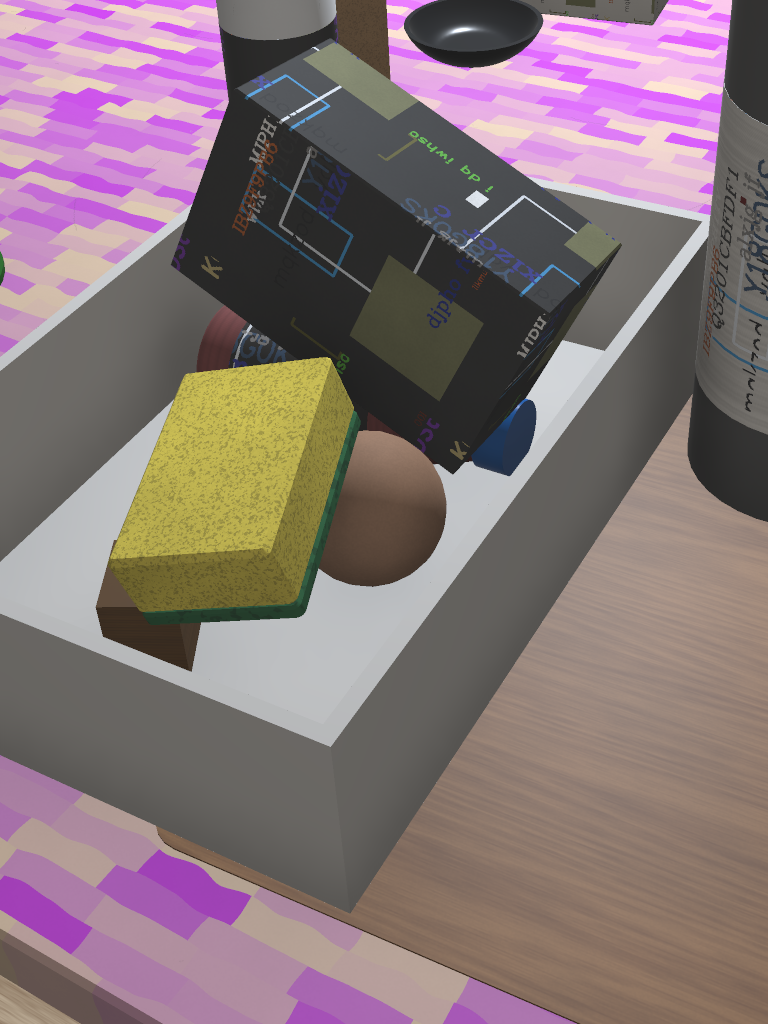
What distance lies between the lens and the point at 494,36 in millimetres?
898

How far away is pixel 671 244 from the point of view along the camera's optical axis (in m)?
0.596

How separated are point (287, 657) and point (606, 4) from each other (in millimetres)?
560

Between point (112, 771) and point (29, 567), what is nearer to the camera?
point (112, 771)

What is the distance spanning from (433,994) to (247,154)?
27.1cm

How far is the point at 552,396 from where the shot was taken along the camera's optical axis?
0.621 meters

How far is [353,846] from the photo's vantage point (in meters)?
0.426

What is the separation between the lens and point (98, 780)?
0.468 metres

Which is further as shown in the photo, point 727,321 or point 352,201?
point 727,321

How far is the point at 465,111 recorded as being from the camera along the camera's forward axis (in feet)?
2.735

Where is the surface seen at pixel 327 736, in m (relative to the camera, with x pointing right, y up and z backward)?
(-0.015, -0.059, -0.393)

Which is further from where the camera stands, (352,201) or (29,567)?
(29,567)

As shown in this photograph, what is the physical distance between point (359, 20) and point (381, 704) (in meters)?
0.516

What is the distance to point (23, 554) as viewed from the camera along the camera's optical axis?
56.4 cm

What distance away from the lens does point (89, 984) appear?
428mm

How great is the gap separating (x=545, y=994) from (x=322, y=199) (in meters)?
0.255

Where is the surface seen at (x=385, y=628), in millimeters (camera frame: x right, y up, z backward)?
(1, -41, -524)
